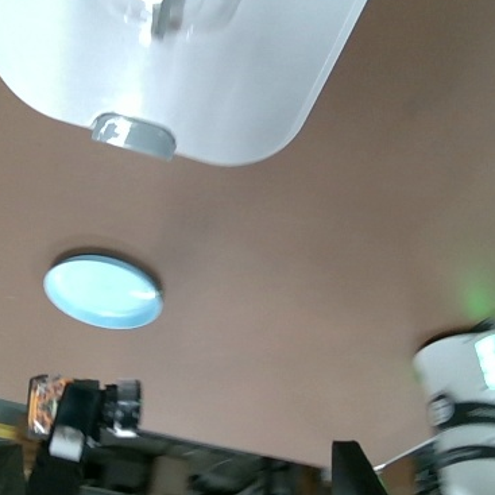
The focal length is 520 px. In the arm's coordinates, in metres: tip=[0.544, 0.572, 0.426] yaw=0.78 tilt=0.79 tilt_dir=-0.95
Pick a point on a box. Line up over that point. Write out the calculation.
Box: at (277, 58)
Spot straight below the gripper: (252, 22)
Gap right in the image ≈ 0.019 m
Gap up in the image ≈ -0.025 m
Image right, in the arm's axes = (cos(yaw), sin(yaw)) = (cos(0.78), sin(0.78)) = (0.711, 0.703)
Image up, in the arm's axes = (-sin(yaw), cos(yaw)) = (-0.703, 0.711)
Move = gap right · image right + gap up · image up = 0.019 · (0.711, 0.703) + (-0.025) · (-0.703, 0.711) = (0.031, -0.004) m
Target = tip + move = (0.544, 0.572) + (0.031, -0.004) = (0.575, 0.568) m
Distance to move = √(0.031² + (-0.004)²) = 0.031 m
Lined up already (within 0.02 m)? 0.031 ≥ 0.02, so no
